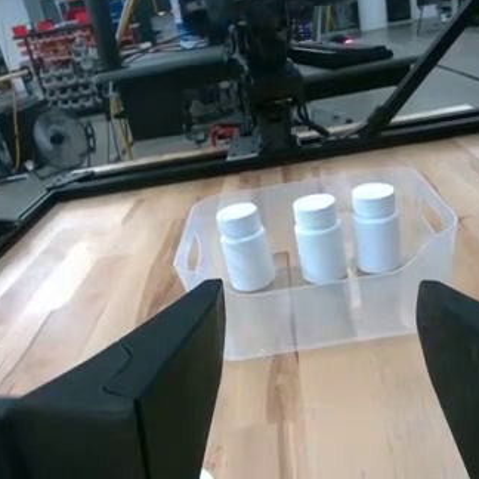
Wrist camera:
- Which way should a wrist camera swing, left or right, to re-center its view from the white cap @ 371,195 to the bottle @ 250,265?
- Left.
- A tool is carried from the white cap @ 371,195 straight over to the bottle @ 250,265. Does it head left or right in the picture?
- Left.
